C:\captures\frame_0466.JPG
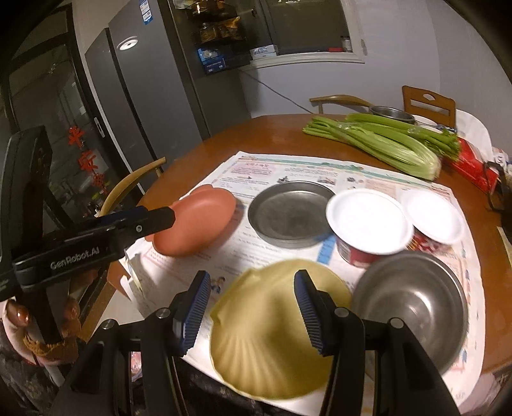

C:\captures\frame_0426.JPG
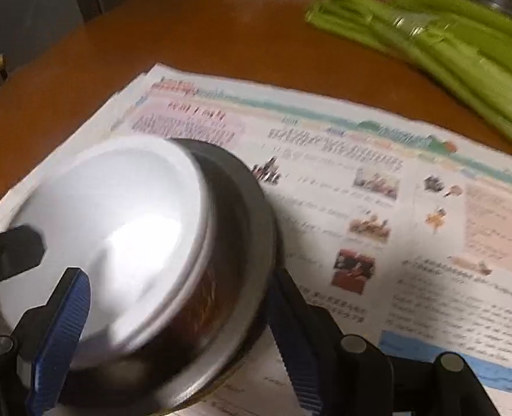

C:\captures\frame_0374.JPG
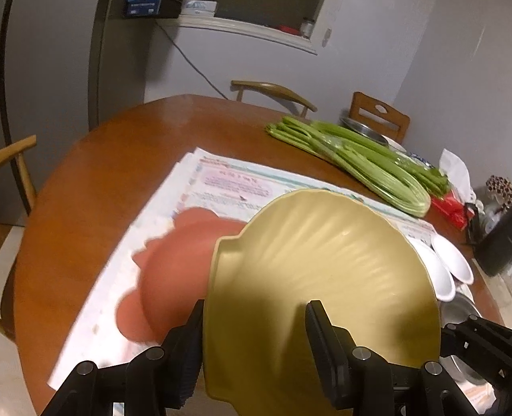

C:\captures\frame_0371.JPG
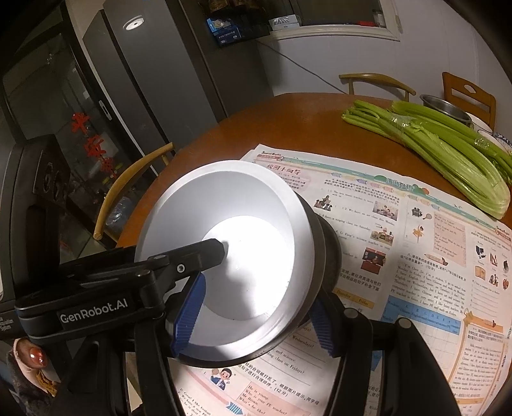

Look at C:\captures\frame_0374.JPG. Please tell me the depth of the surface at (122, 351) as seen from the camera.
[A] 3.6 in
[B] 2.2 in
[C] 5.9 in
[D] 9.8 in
C
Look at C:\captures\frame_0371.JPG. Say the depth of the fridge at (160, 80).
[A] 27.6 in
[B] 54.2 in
A
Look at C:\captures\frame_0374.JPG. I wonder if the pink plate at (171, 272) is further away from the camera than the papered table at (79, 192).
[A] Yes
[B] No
B
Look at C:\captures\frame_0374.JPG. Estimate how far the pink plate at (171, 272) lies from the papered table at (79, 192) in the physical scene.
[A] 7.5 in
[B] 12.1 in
A
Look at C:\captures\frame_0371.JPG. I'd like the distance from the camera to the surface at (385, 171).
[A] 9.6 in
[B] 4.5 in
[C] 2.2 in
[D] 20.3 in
A
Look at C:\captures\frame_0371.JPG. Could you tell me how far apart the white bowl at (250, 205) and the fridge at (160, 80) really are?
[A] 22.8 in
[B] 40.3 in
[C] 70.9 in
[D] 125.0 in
B
